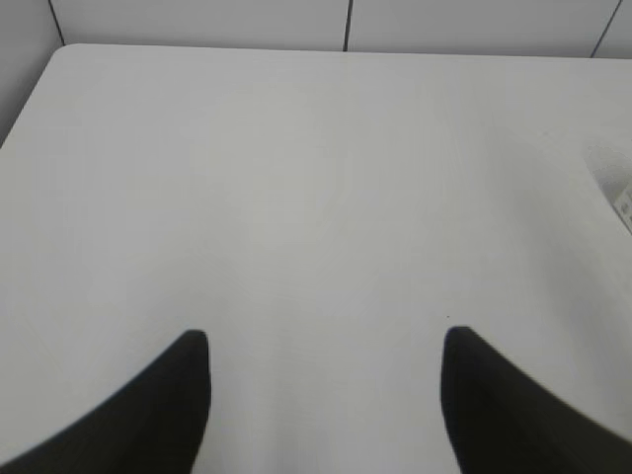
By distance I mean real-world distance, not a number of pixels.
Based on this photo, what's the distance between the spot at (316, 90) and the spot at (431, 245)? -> ~9.8 inches.
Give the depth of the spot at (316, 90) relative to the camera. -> ~22.0 inches.
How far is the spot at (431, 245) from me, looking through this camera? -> ~15.9 inches.
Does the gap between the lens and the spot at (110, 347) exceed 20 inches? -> No.
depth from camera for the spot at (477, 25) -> ~23.9 inches.
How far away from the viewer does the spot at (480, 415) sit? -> ~3.6 inches.
